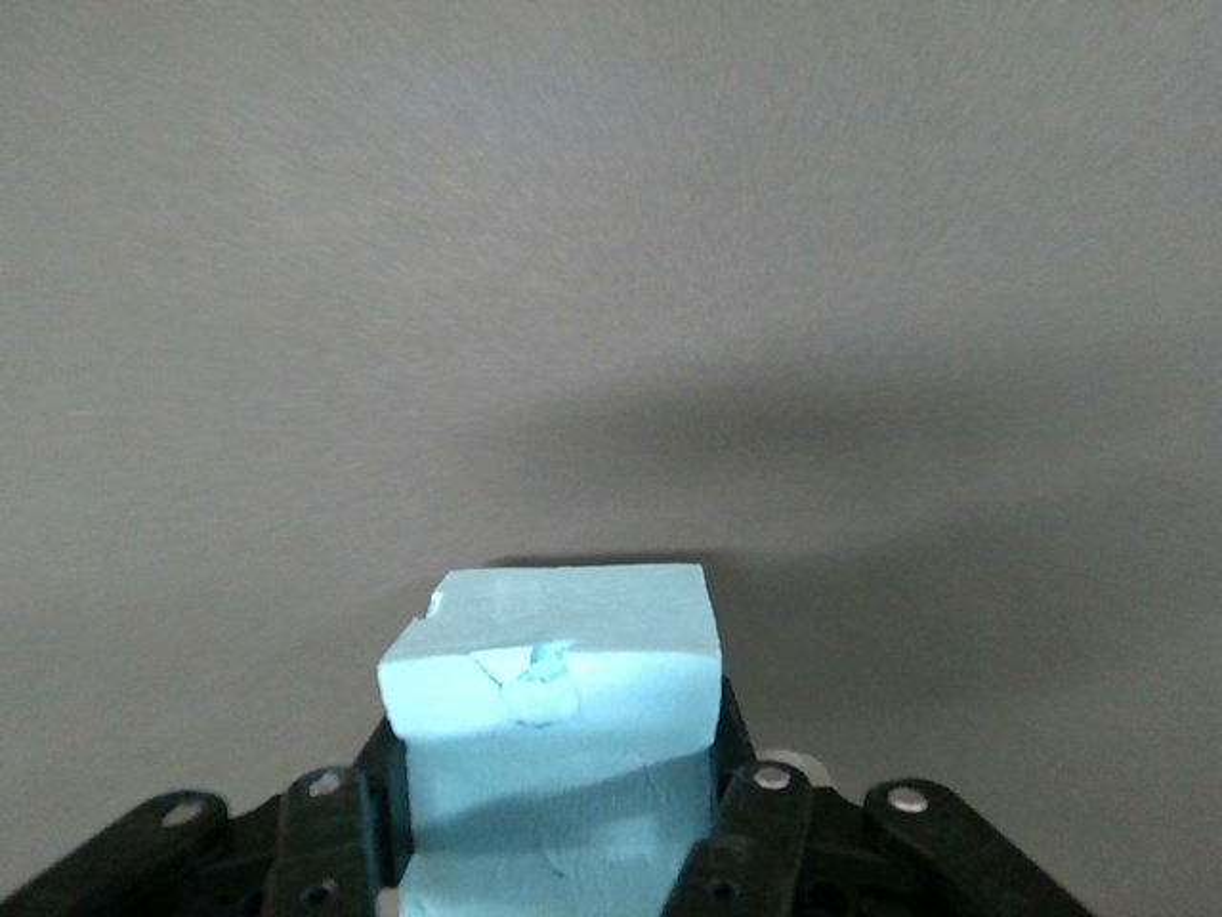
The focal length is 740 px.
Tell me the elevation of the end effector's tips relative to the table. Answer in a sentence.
The tips are 2in up.

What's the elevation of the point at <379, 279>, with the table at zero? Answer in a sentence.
It's 0in up.

